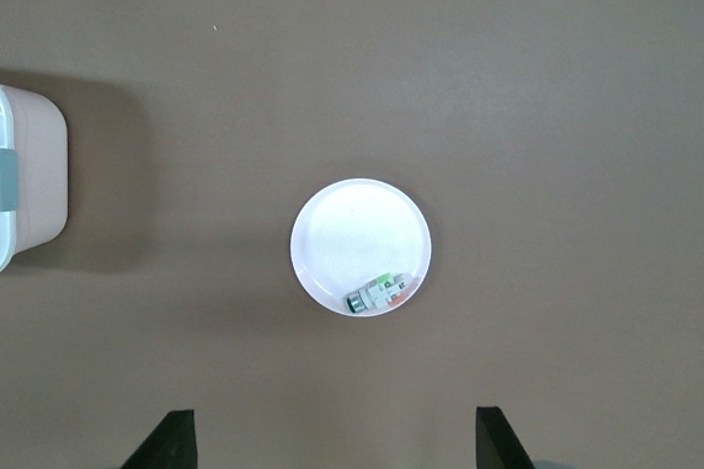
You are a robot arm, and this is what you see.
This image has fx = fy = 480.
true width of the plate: 18.5 cm.
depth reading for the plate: 63.8 cm.
